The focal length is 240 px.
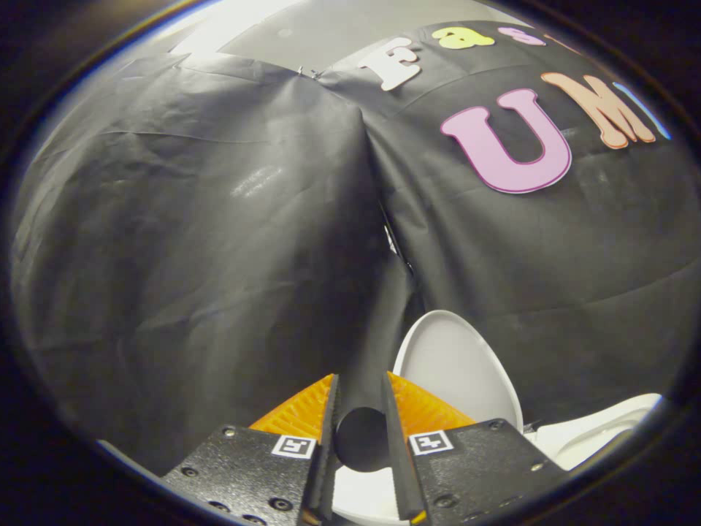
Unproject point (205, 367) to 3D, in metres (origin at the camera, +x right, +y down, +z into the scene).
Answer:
(-0.204, 0.163, 0.247)

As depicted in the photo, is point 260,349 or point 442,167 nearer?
point 260,349

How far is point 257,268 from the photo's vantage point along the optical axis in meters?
0.331

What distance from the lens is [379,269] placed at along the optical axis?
1.453 feet

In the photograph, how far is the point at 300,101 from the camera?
23.82 inches

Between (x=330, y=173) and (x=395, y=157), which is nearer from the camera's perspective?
(x=330, y=173)

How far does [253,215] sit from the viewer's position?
37.1 centimetres

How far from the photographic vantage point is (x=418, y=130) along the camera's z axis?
1.908 feet

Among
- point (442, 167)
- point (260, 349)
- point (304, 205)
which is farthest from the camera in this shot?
point (442, 167)

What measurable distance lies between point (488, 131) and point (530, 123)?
12.6 centimetres

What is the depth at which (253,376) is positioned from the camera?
262mm

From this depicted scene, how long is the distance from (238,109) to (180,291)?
57.3cm

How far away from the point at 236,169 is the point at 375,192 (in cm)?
32.0

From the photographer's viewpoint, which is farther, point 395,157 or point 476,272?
point 395,157

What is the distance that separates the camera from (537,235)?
1.230 feet

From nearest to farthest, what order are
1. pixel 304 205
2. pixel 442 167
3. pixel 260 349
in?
pixel 260 349 < pixel 304 205 < pixel 442 167

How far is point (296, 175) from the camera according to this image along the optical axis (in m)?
0.439

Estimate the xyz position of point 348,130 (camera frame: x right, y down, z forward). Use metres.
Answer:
(-0.012, -0.437, 0.575)

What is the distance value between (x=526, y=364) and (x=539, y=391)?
101 mm

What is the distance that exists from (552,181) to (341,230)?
479 mm

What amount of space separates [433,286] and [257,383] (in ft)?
1.230

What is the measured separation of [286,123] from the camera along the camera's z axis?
521 millimetres

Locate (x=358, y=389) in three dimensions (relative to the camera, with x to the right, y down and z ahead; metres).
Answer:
(0.009, 0.214, 0.302)
